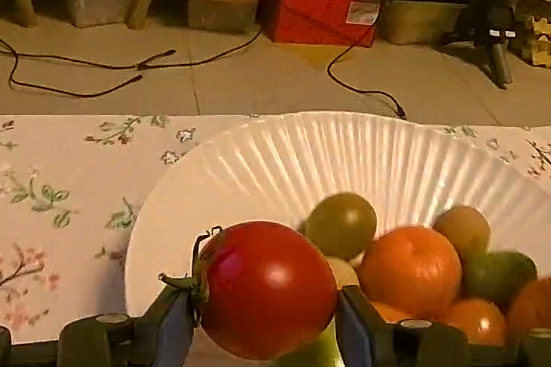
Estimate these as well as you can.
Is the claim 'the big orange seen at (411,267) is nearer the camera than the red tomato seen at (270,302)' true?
No.
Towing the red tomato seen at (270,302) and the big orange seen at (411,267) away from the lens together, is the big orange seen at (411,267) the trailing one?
No.
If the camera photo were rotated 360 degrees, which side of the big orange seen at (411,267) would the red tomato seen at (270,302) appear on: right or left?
Left.
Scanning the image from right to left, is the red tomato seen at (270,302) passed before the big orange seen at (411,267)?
No.
